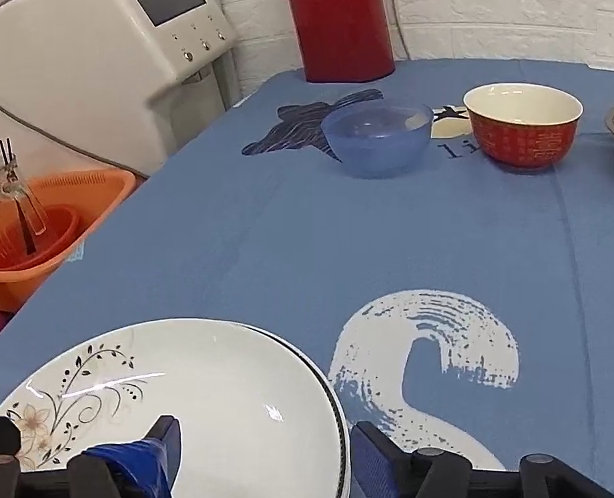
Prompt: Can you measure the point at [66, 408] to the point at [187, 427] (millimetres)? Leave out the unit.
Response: 75

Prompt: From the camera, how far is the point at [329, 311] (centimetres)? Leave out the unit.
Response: 30.0

